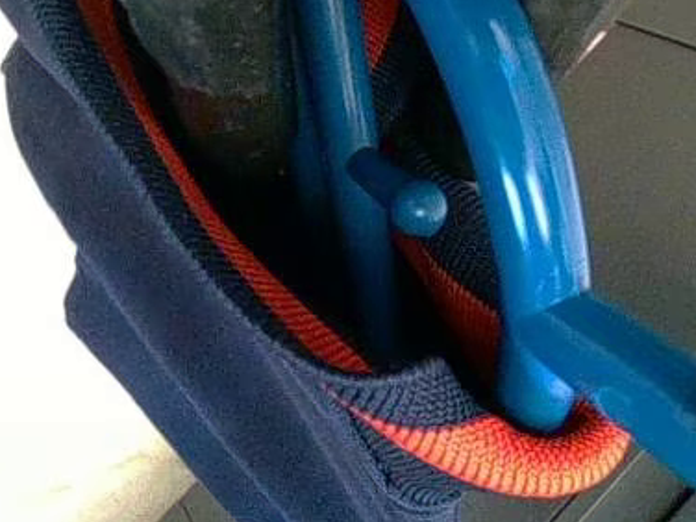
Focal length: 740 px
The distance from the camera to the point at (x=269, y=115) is 7.9 centimeters.
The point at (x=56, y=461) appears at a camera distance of 102.0 centimeters.
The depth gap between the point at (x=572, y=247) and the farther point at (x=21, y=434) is 90.0 centimeters.
